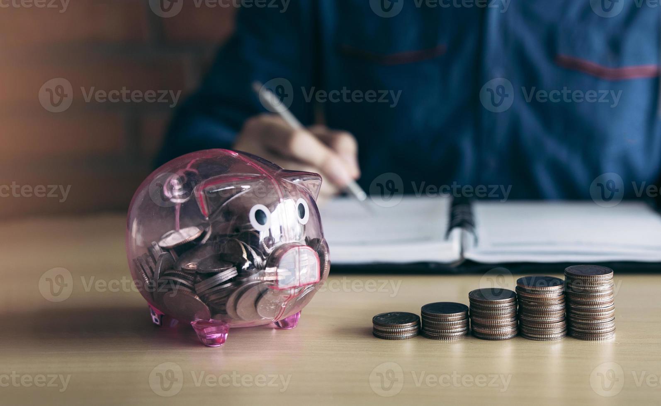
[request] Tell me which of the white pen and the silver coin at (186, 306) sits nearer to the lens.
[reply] the silver coin
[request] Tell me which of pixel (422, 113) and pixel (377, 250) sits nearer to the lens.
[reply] pixel (377, 250)
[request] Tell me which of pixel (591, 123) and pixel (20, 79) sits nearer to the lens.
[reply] pixel (591, 123)
